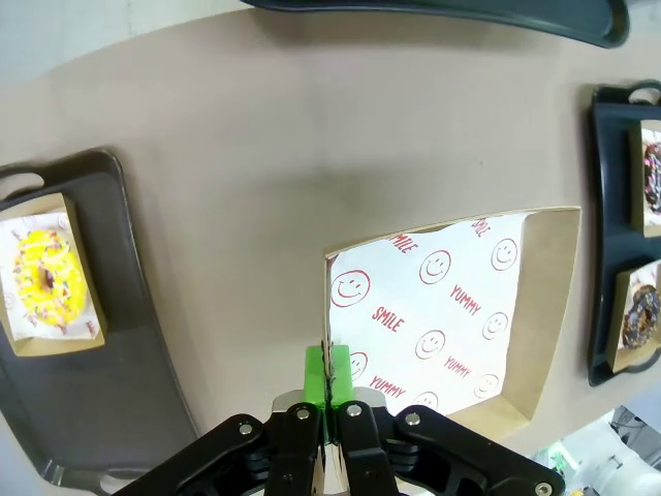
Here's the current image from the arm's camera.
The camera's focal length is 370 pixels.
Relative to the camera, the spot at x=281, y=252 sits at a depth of 33.7 centimetres.
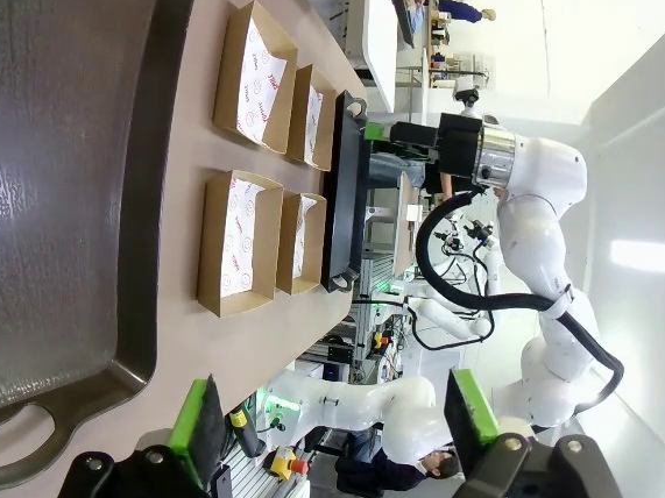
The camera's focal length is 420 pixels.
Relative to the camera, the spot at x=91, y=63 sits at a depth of 23.0 centimetres.
